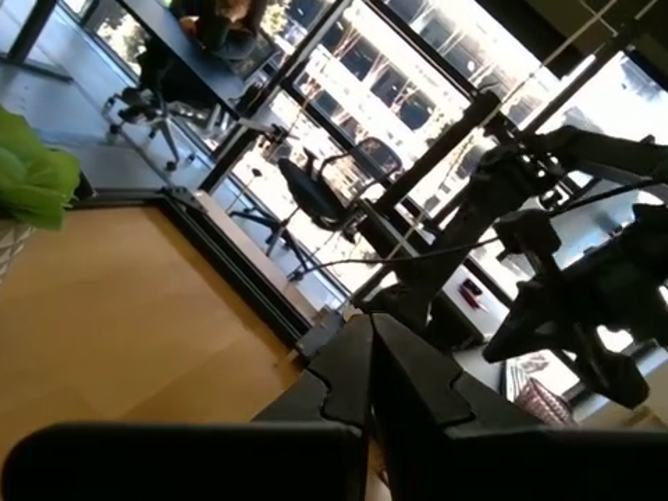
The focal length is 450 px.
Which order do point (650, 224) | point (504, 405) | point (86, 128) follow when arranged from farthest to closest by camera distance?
point (86, 128), point (650, 224), point (504, 405)

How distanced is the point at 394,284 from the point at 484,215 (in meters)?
0.152

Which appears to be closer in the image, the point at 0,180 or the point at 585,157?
the point at 0,180

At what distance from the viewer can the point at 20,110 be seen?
2209mm

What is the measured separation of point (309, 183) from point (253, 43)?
3.009 feet

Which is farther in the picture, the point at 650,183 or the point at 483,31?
the point at 483,31

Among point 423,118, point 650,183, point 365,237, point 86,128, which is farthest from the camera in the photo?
point 423,118

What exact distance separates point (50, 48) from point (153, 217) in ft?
10.190

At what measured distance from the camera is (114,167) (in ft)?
8.102

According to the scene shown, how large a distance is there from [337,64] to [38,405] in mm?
3395

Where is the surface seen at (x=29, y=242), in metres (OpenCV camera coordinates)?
(-0.306, -0.008, 0.444)

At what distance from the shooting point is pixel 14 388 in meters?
0.328

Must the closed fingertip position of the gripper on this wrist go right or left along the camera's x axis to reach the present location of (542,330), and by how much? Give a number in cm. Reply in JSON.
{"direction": "right", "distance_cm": 17.2}

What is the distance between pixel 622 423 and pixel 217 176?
2.984 m

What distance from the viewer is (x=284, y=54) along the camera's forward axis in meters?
3.398

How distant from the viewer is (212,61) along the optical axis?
232.8cm

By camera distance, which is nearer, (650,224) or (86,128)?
(650,224)

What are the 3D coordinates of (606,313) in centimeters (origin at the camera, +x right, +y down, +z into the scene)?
(21.9, 5.1, 36.4)

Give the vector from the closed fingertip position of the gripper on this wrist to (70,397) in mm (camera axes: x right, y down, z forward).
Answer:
(-221, 98, 246)

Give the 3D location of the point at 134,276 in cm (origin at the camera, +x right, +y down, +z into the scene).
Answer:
(-23.6, 3.0, 52.5)

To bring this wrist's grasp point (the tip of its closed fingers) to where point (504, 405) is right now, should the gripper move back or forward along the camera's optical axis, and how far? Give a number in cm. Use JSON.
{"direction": "back", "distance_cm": 4.6}

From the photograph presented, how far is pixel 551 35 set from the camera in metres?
2.960

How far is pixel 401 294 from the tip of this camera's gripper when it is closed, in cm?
50.9

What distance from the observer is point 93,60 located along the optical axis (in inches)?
131.57

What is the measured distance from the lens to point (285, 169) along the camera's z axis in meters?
3.029

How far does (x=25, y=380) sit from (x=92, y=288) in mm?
139

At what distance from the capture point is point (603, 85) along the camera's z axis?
3.055 m
